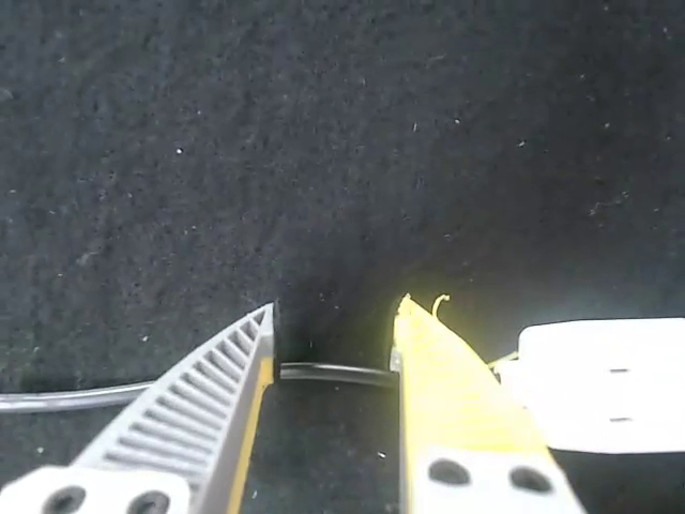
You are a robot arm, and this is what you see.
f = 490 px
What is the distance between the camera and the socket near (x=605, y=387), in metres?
0.115 metres

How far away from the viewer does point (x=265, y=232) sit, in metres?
0.131 metres

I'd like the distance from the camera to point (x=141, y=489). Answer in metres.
0.068 metres

